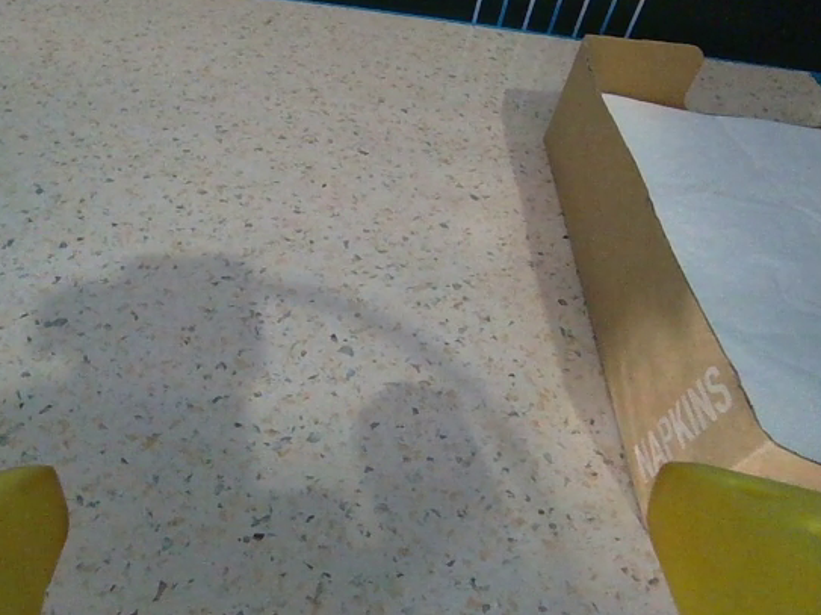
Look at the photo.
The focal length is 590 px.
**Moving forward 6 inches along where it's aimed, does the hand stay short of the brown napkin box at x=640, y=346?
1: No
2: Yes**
1

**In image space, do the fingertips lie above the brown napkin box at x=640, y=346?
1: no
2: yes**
1

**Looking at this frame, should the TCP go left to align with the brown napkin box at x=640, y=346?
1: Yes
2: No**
2

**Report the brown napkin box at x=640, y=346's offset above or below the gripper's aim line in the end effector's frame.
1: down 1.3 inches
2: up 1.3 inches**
1

